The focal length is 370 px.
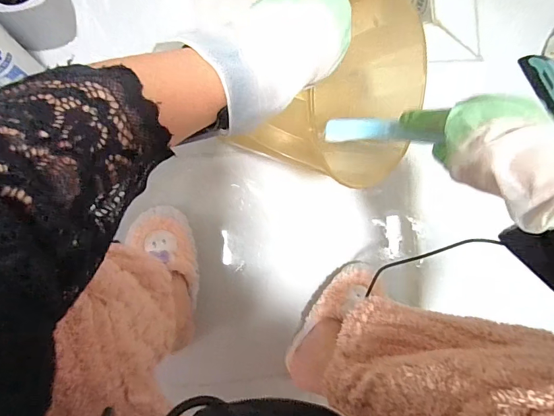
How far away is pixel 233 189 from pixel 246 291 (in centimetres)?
18.5

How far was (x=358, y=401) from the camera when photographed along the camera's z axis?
460 millimetres

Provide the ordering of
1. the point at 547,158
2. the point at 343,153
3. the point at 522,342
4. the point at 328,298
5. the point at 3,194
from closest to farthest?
the point at 3,194
the point at 547,158
the point at 522,342
the point at 343,153
the point at 328,298

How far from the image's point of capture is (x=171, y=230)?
596mm

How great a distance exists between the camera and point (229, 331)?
646mm

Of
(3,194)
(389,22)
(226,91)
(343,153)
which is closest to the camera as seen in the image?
(3,194)

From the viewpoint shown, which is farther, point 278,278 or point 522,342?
point 278,278

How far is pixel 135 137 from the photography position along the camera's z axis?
7.71 inches

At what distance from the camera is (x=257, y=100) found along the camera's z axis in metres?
0.260

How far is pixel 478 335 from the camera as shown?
0.397 m

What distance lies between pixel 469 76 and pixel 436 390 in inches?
24.54

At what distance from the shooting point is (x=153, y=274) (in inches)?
16.17

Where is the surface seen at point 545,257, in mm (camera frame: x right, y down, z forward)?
(201, 39, 314)

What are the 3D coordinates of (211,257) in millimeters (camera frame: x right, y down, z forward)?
(-122, 89, 661)

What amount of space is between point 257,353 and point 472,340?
0.361m

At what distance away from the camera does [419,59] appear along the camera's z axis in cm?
51.8

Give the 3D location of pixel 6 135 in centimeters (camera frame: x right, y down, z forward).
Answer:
(-11.3, -3.0, 14.4)

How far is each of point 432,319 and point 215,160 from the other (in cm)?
41.0

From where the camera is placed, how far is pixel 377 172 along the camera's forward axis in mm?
568

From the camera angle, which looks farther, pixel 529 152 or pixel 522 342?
pixel 522 342

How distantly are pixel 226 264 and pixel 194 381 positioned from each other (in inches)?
7.85

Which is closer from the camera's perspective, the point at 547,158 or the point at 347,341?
the point at 547,158

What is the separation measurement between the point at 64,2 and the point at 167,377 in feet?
2.101
